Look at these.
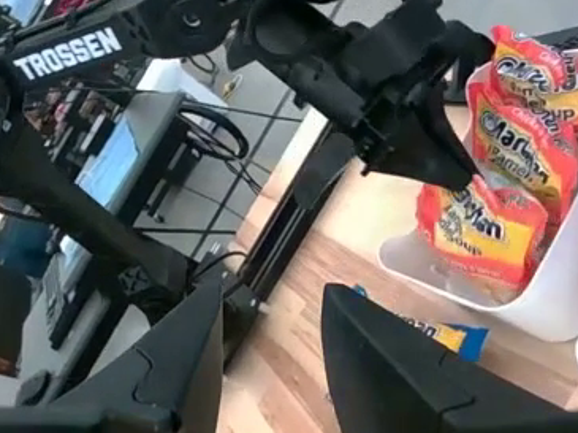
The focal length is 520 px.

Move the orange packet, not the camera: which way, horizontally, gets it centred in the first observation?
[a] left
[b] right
[a]

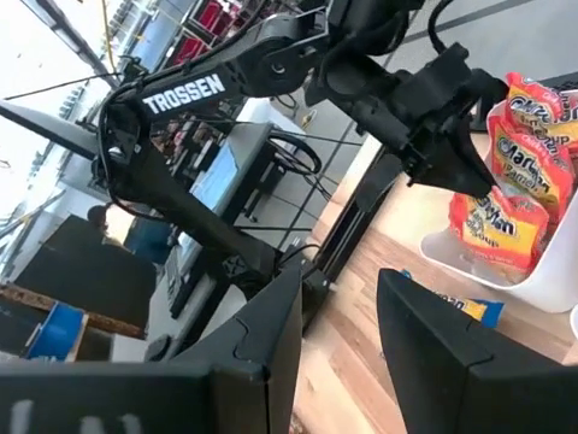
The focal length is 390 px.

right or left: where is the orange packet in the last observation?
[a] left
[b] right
[b]

